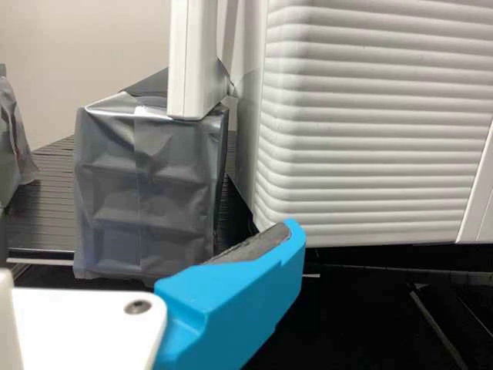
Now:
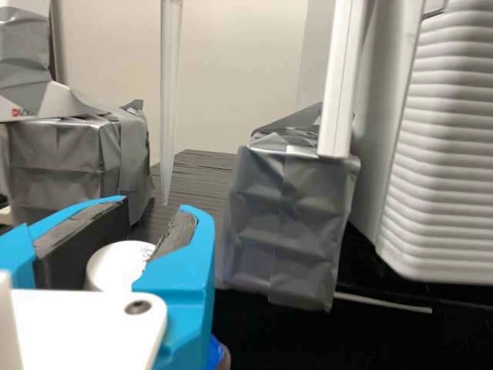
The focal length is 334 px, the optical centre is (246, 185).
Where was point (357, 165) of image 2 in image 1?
[217, 126]
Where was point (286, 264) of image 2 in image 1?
[156, 245]
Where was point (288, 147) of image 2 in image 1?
[137, 108]
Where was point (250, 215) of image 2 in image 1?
[104, 192]
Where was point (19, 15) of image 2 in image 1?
out of view
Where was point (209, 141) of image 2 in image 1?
hidden
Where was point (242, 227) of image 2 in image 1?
[97, 207]
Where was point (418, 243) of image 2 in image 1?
[283, 210]
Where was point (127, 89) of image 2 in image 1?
[29, 58]
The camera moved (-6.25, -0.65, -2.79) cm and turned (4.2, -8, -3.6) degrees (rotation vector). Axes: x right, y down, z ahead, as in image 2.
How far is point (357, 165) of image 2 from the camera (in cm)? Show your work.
Same point in image 1: (217, 126)
Lens distortion: small
Corrected for the turn = (217, 126) rotated by (-4.2, 8, 3.6) degrees = (267, 151)
Disparity in x = 267 − 357 = -90 px
Pixels from centre = 267 − 246 = 21 px
Depth = (focal length × move right − pixels from centre × move ahead) ÷ disparity = (334 × (-6.25) − 21 × (-2.79)) ÷ (-90) = (-2087.5 − (-58.59)) ÷ (-90) = -2028.91 ÷ (-90) = 22.5 cm
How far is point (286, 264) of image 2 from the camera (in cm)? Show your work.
Same point in image 1: (156, 245)
Lens distortion: small
Corrected for the turn = (156, 245) rotated by (-4.2, 8, 3.6) degrees = (199, 264)
Disparity in x = 199 − 286 = -87 px
Pixels from centre = 199 − 246 = -47 px
Depth = (focal length × move right − pixels from centre × move ahead) ÷ disparity = (334 × (-6.25) − (-47) × (-2.79)) ÷ (-87) = (-2087.5 − 131.13) ÷ (-87) = -2218.63 ÷ (-87) = 25.5 cm
